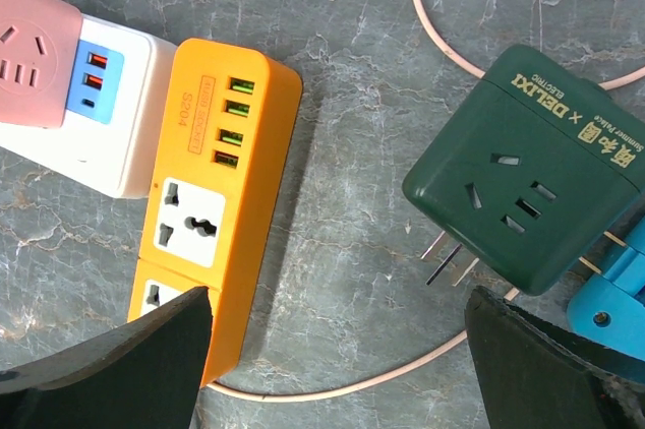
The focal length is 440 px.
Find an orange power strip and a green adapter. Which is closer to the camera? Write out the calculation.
Orange power strip: at (235, 92), depth ≈ 18.4 cm
Green adapter: at (540, 160), depth ≈ 12.5 cm
Comparison: 12.5 < 18.4
Closer to the camera: green adapter
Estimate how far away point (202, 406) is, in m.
0.244
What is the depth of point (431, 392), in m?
0.202
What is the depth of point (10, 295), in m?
0.286
